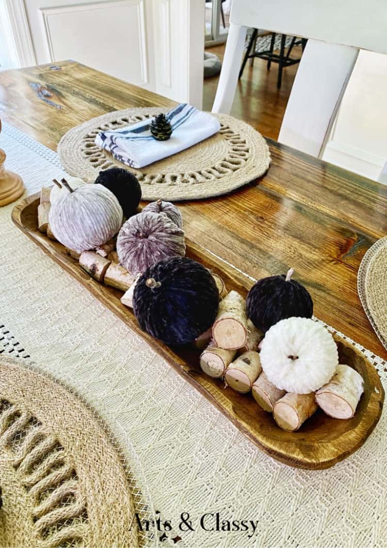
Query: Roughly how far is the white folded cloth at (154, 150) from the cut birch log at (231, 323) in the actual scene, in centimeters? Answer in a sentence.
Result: The distance from the white folded cloth at (154, 150) to the cut birch log at (231, 323) is 55.4 cm.
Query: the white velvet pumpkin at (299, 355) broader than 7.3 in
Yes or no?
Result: no
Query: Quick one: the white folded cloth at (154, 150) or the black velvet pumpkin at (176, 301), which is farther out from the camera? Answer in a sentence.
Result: Of the black velvet pumpkin at (176, 301) and the white folded cloth at (154, 150), the more remote from the camera is the white folded cloth.
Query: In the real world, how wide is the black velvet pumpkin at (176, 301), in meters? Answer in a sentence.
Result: From the image, the width of the black velvet pumpkin at (176, 301) is estimated at 0.089 m.
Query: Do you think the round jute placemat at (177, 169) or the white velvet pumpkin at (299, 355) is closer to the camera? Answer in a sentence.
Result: Between the round jute placemat at (177, 169) and the white velvet pumpkin at (299, 355), the one closer to the camera is the white velvet pumpkin.
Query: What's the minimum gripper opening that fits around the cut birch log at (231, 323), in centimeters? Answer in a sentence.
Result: From the image, the width of the cut birch log at (231, 323) is estimated at 3.4 cm.
